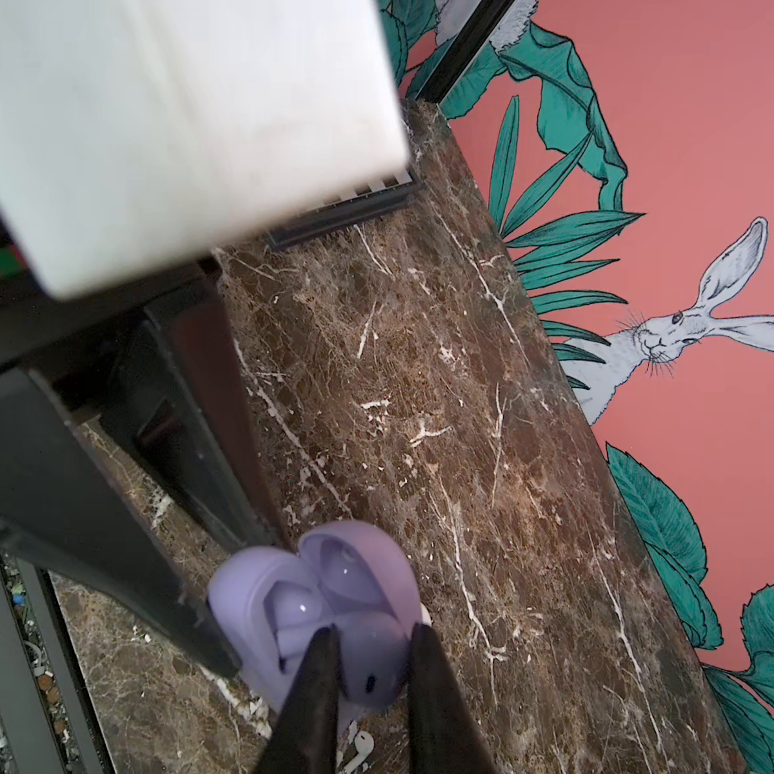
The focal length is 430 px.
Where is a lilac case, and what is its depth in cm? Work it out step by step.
Location: (345, 584)
Endpoints: (242, 661), (415, 583)
Apparent size = sqrt((415 - 242)**2 + (661 - 583)**2) = 190 px
True size ~ 4.3 cm
Distance from the camera = focal length * true size / apparent size = 430 * 4.3 / 190 = 9.7 cm
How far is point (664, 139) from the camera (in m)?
0.581
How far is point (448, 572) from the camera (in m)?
0.478
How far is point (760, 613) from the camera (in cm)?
64.4
